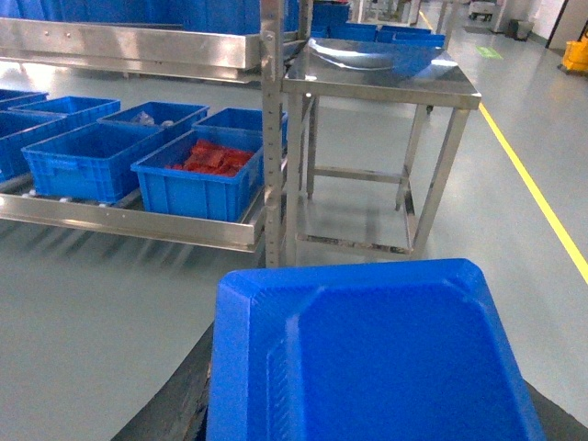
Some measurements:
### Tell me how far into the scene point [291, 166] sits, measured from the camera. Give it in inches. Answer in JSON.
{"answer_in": 47.4}

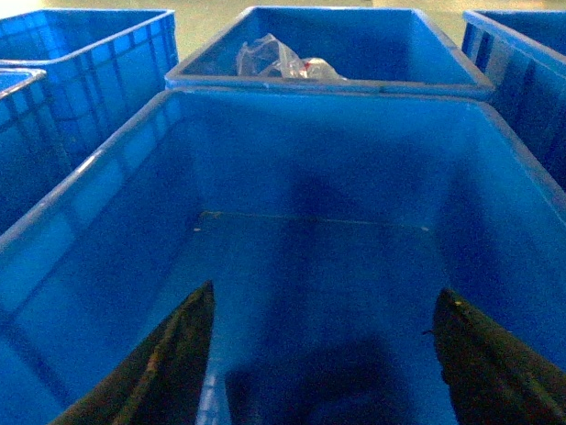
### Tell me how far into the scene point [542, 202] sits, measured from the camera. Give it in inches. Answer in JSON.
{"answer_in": 8.9}

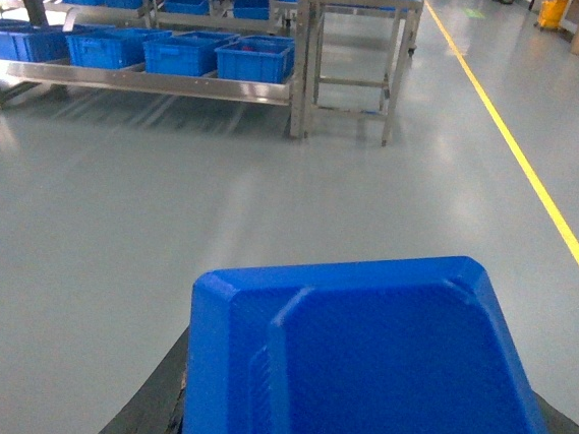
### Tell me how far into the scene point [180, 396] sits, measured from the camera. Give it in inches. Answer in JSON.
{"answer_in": 2.6}

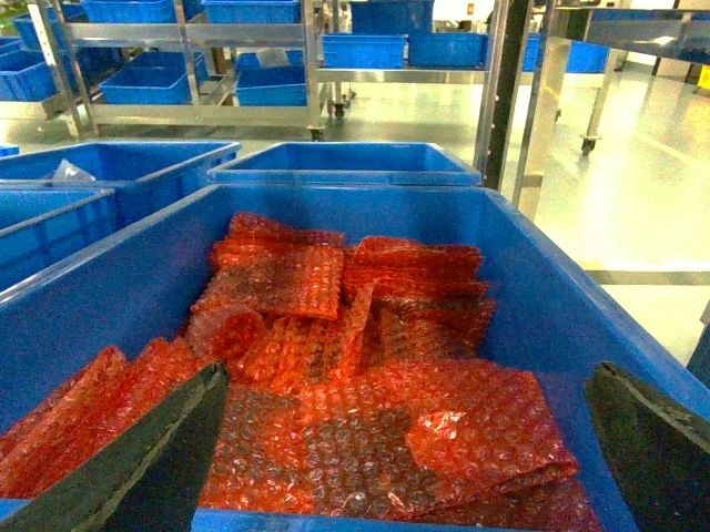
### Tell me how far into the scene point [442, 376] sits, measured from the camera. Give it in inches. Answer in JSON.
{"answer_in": 11.2}

